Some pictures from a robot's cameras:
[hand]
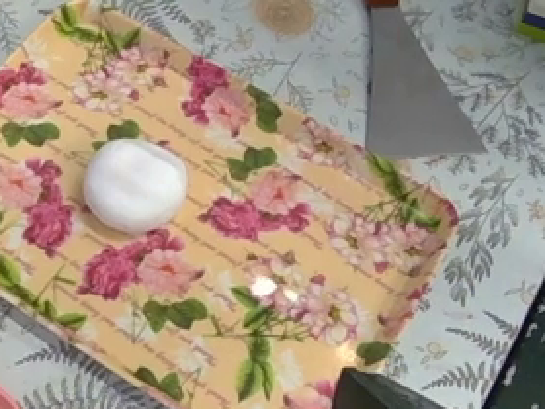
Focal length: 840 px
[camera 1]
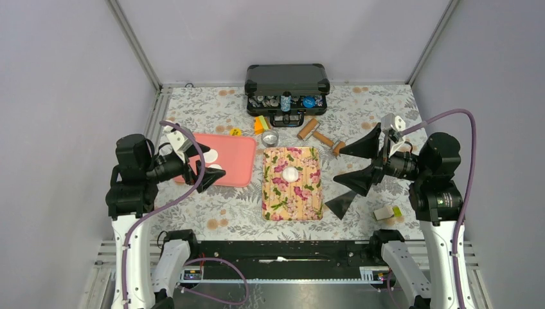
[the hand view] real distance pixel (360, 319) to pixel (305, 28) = 22.6 centimeters
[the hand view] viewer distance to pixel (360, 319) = 50.7 centimeters
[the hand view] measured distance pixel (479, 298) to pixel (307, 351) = 11.7 centimeters
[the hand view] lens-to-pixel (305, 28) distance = 62.3 centimeters
